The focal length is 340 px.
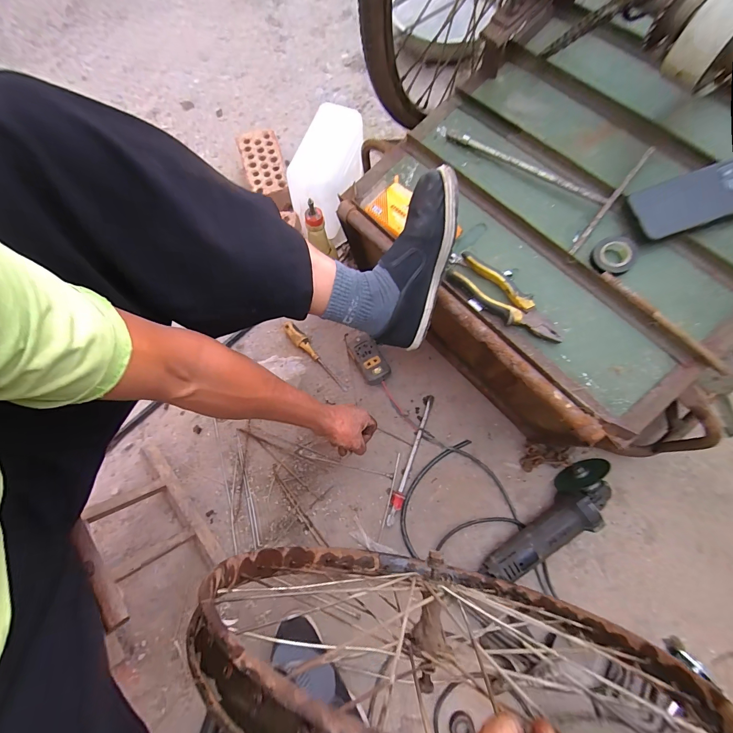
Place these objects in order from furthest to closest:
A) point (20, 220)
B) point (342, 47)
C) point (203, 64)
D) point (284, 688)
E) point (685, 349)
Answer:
1. point (342, 47)
2. point (203, 64)
3. point (685, 349)
4. point (20, 220)
5. point (284, 688)

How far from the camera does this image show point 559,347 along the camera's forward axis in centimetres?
51.2

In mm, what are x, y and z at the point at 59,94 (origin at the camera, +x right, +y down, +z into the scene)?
(-247, -218, 276)

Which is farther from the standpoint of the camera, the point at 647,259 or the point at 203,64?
the point at 203,64

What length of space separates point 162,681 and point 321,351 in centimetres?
67.9

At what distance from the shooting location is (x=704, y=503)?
2.260ft

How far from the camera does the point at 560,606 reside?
51.2 cm

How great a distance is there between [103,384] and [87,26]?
6.163 feet

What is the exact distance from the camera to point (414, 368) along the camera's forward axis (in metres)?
0.804

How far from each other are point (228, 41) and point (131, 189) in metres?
1.416

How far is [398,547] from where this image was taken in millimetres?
662

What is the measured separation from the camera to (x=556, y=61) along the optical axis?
59.5 centimetres

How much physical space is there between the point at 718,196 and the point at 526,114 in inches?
12.88

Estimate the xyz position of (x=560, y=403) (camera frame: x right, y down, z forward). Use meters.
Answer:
(0.268, 0.051, 0.474)

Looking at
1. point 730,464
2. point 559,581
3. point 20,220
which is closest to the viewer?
point 20,220

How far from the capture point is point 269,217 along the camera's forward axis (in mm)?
397

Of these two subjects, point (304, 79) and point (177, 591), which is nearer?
point (177, 591)

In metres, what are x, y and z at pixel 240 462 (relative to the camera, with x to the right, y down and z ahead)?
(-0.267, 0.203, 0.730)

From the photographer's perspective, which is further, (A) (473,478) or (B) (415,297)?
(A) (473,478)

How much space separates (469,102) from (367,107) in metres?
0.661

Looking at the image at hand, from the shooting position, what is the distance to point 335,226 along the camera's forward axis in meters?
0.875

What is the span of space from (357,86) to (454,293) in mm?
1120

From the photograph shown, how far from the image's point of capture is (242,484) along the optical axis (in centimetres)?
71.6
